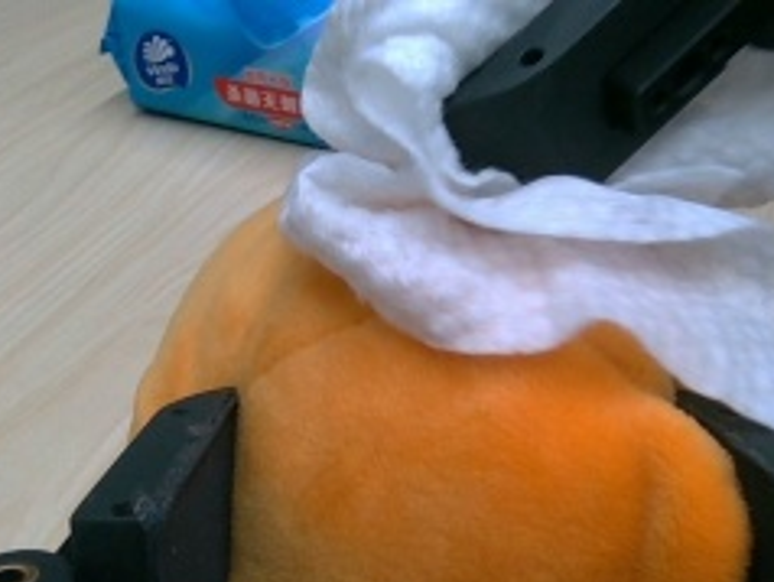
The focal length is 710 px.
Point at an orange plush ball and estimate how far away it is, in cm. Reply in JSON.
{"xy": [492, 528], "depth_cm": 7.3}
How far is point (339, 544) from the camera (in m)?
0.08
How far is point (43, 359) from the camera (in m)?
0.25
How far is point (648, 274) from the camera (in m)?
0.10
